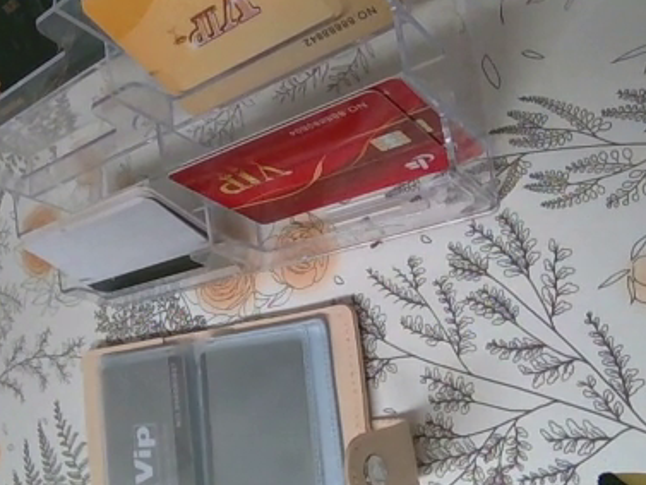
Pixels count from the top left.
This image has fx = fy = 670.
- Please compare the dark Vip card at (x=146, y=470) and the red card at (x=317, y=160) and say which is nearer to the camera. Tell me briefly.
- Closer: the red card
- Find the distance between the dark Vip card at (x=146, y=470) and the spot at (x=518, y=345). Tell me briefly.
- Just about 17.0 centimeters.
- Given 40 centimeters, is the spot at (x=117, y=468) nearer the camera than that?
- Yes
